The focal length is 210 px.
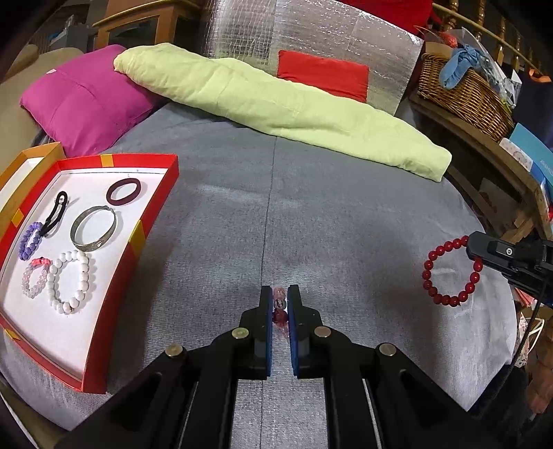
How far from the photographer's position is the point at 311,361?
68 mm

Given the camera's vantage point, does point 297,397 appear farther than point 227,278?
No

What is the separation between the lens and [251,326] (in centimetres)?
8.8

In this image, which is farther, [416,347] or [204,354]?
[416,347]

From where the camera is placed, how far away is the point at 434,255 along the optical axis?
14.7 centimetres

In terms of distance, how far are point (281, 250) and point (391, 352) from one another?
153 millimetres

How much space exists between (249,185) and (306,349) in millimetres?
228

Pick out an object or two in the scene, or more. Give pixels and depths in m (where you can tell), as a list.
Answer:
- dark ring (123, 191)
- white bead bracelet (70, 281)
- red tray (128, 262): 0.142 m
- silver bangle (94, 227)
- black clip (55, 212)
- orange tray (30, 159)

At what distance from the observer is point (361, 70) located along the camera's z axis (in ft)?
2.210

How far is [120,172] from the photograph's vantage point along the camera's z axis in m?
0.231

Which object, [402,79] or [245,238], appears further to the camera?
[402,79]

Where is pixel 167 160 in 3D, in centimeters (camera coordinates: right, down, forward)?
(-13.7, -9.6, 23.0)

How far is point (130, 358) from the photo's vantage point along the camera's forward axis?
10.9 centimetres

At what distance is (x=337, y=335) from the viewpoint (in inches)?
3.04

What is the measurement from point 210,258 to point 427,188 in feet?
1.731

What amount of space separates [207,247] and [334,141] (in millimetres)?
360

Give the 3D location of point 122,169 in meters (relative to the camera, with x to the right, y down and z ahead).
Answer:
(-0.216, -0.094, 0.231)

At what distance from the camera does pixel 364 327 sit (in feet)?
0.544
